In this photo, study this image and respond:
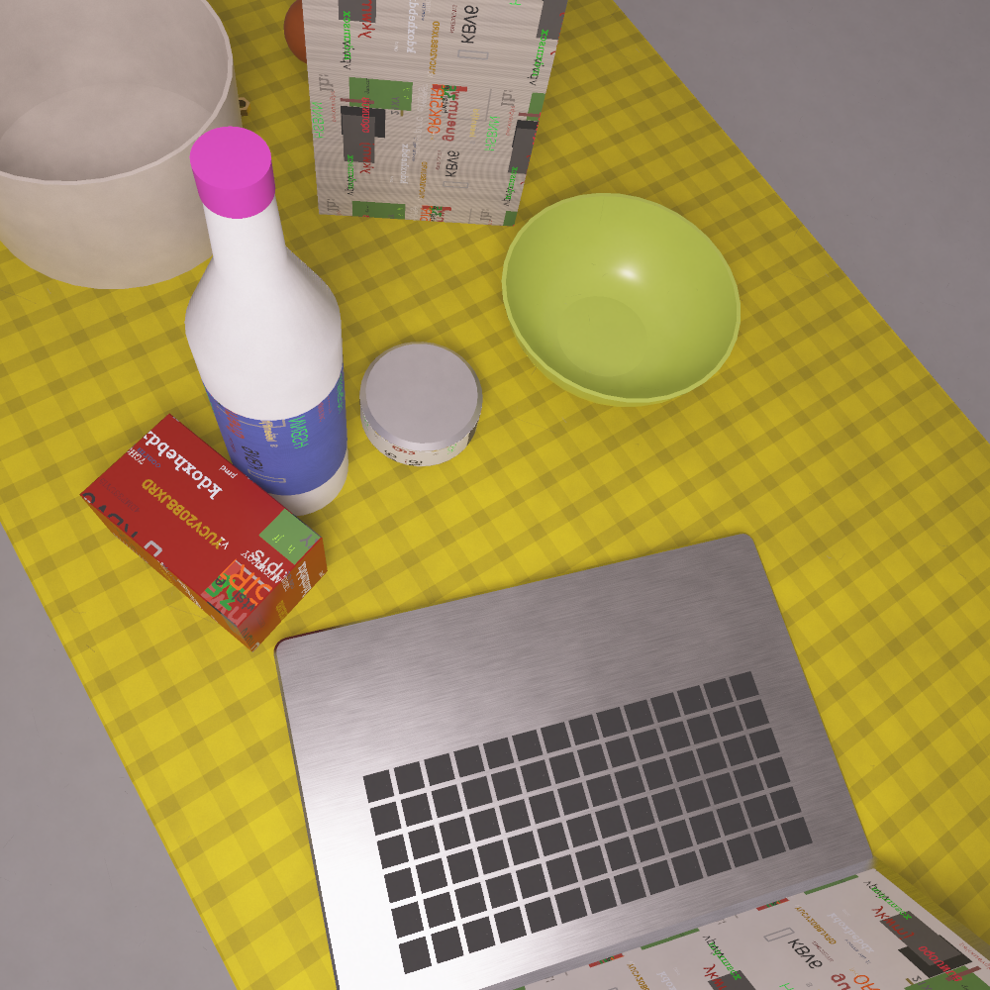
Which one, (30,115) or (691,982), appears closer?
(691,982)

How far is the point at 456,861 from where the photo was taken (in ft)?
1.721

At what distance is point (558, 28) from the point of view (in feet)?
1.759

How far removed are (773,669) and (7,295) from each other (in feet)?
1.960

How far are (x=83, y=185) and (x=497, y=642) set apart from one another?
38.3 centimetres

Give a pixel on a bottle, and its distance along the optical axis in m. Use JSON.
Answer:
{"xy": [265, 333], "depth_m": 0.407}

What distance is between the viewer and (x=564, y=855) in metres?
0.535

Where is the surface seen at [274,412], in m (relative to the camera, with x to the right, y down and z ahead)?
(-0.113, -0.043, 0.454)

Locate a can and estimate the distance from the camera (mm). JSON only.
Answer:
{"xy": [420, 403], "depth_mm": 605}

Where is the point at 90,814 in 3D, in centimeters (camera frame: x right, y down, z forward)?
(-56.4, 44.6, 123.2)

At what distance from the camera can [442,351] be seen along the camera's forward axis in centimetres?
62.2

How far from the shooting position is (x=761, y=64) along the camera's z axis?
1.932m

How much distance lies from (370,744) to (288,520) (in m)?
0.147

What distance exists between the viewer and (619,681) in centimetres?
57.7

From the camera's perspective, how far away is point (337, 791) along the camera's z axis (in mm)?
531

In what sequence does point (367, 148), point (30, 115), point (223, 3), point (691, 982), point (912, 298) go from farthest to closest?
point (912, 298) → point (223, 3) → point (30, 115) → point (367, 148) → point (691, 982)

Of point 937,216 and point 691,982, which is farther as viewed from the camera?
point 937,216

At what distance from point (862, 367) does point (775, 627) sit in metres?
0.241

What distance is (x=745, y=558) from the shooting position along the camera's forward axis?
621 millimetres
